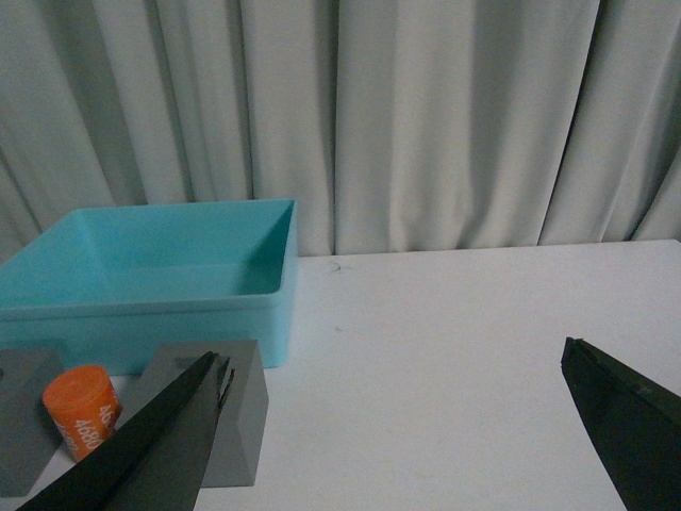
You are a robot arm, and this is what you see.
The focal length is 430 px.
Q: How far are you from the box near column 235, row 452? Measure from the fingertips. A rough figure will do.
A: roughly 11 in
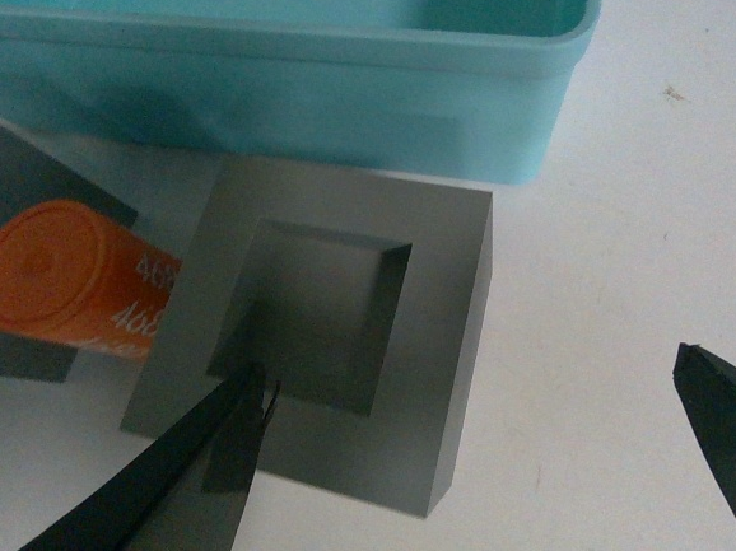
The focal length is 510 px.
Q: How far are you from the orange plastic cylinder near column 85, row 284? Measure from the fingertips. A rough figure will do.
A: roughly 5 in
